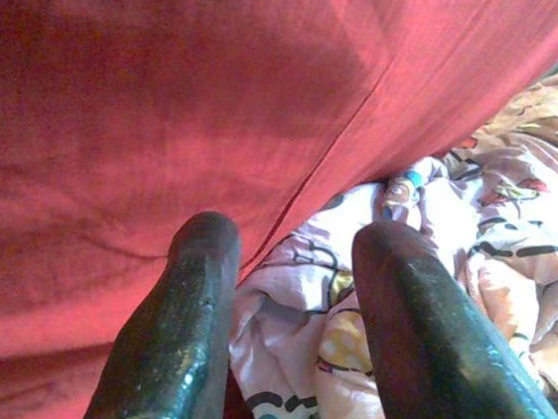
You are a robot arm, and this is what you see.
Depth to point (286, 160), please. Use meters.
It's about 0.173m away.

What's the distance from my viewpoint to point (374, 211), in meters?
The camera is 0.463m from point (374, 211).

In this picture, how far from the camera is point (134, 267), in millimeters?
Roughly 155mm.

